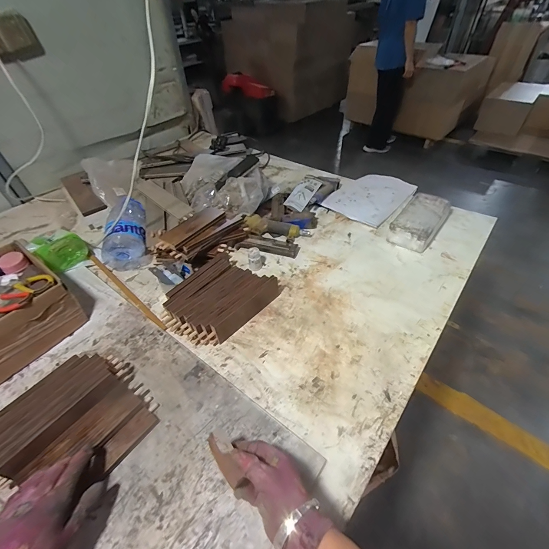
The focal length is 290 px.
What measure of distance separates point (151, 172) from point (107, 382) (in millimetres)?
849

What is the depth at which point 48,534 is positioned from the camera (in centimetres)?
33.7

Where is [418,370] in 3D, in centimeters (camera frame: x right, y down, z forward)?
(27.8, 18.5, 55.6)

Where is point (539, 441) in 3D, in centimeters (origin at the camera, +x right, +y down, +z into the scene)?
(116.2, 73.1, 126.7)

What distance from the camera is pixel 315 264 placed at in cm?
79.6

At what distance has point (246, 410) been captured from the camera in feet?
1.685

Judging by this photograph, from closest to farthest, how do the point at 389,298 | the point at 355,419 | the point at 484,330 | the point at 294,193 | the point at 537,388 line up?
the point at 355,419 → the point at 389,298 → the point at 294,193 → the point at 537,388 → the point at 484,330

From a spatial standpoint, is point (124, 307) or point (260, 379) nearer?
point (260, 379)

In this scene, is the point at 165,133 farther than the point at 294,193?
Yes

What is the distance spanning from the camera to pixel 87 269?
2.802 feet

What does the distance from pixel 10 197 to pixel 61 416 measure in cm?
116.6

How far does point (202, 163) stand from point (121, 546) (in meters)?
0.949

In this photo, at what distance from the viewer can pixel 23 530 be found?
33.4 centimetres

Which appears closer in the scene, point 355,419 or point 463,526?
point 355,419

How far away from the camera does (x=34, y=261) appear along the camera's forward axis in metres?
0.739

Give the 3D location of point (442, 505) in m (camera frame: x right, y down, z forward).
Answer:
(0.646, 0.886, 1.107)

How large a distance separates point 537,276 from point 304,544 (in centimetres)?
243.9

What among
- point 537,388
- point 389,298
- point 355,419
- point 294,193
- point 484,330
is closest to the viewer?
point 355,419

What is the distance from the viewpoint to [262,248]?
0.834 meters

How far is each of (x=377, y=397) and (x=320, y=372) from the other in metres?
0.111

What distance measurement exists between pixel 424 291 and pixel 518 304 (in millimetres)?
1647

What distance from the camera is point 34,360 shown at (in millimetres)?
622

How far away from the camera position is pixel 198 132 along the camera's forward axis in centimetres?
150.6
